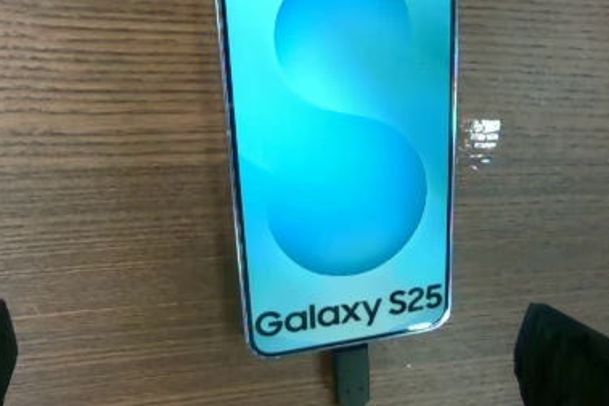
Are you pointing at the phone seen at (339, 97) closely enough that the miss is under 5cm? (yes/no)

Yes

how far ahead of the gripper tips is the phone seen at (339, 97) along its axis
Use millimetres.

It's 72mm.

